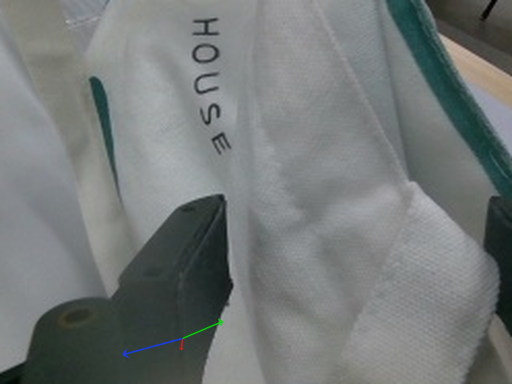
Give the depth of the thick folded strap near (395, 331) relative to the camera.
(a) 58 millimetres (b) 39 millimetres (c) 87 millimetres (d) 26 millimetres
c
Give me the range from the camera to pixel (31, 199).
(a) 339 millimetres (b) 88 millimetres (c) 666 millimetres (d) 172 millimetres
a
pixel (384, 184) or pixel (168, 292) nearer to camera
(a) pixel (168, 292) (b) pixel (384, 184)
a
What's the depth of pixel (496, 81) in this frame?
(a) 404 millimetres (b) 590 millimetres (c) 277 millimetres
a
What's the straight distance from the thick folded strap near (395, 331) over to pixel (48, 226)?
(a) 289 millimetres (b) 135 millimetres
a
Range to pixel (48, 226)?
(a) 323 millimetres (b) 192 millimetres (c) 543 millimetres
a
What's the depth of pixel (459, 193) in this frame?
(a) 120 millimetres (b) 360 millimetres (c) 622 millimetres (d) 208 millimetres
a
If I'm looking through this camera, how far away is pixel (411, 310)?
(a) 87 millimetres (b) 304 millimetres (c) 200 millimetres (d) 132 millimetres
a
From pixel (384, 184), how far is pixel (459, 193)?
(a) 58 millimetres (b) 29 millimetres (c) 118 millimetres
b
